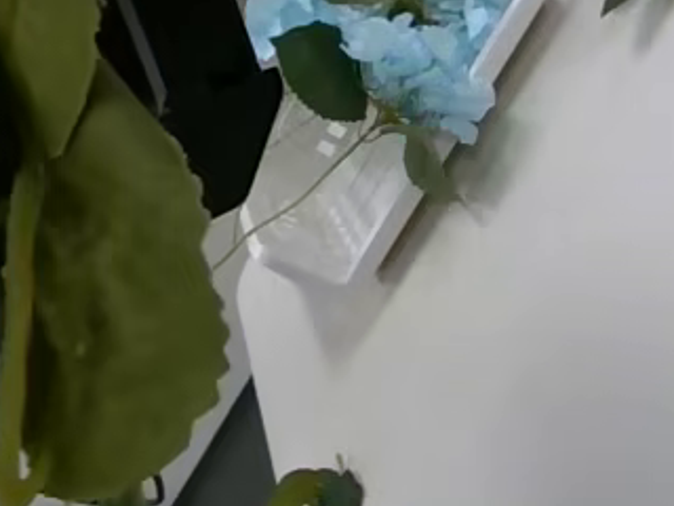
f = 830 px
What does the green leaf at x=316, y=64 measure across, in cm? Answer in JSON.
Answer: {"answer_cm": 5.7}
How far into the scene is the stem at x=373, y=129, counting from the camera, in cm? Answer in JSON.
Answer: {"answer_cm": 76.0}
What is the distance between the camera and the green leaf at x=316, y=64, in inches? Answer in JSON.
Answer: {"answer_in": 27.5}
